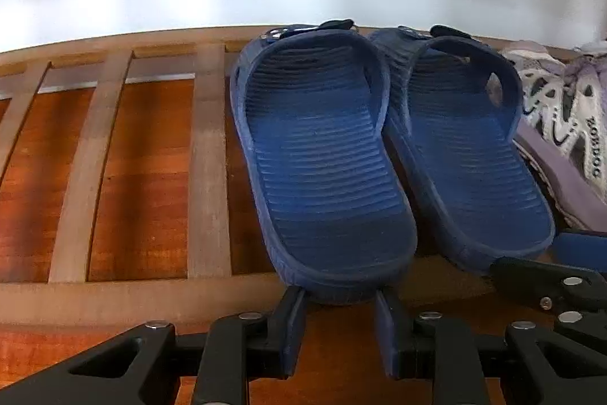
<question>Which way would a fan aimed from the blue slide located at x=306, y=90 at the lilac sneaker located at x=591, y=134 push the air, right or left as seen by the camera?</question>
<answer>right</answer>
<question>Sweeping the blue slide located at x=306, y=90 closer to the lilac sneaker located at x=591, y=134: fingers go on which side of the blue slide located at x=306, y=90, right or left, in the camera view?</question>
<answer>left</answer>
